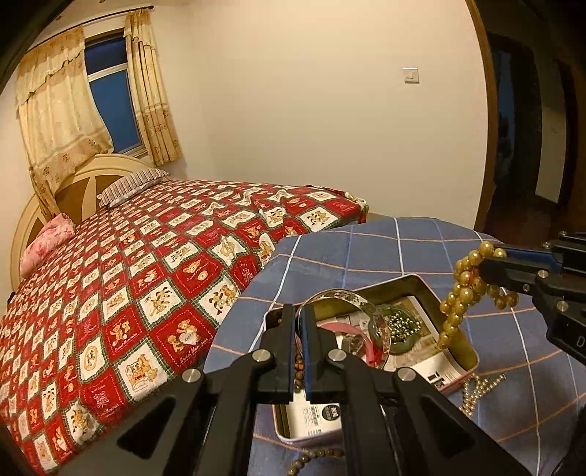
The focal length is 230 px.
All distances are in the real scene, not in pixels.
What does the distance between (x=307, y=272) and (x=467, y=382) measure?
0.901 feet

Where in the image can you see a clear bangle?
(366, 311)

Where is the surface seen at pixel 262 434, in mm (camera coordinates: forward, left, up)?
(162, 32, -175)

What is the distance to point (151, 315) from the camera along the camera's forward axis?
0.318m

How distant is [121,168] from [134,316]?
185.3 cm

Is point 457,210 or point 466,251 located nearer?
point 466,251

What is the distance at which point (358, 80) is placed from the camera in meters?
1.012

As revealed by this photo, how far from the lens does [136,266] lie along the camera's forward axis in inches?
18.06

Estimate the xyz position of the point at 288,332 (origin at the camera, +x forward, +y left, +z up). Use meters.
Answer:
(0.097, 0.003, -0.036)

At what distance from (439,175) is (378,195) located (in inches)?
17.57

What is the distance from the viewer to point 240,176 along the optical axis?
2110 mm

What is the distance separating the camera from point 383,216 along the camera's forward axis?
1.456m

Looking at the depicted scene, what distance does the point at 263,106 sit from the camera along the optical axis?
1.493m

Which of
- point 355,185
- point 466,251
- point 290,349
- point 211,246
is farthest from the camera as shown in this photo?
point 355,185

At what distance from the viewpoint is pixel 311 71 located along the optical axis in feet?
3.693

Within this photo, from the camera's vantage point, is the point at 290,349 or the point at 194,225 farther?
the point at 194,225

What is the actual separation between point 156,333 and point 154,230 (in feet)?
1.670

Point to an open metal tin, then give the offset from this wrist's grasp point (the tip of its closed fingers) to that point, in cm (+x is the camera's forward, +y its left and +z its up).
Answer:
(421,284), offset (11.8, -15.8, -0.5)

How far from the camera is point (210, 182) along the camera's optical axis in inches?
44.14
